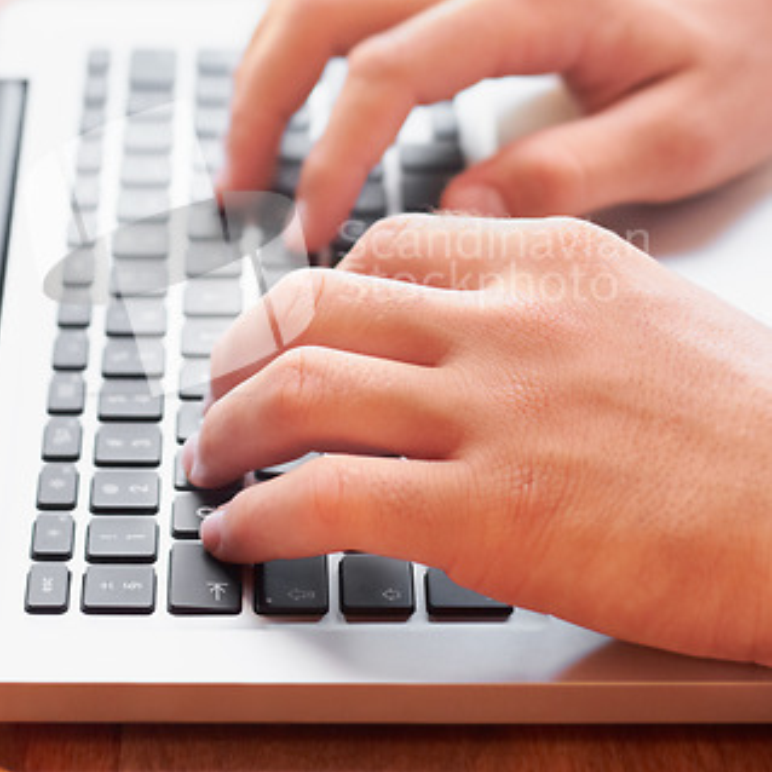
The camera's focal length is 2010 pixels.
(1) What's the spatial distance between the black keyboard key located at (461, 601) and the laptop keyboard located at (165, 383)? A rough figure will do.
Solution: 100 mm
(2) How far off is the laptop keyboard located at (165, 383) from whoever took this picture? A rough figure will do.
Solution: 511 mm
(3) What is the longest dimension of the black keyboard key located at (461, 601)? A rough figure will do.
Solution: 20 mm
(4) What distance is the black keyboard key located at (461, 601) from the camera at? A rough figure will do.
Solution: 458 mm
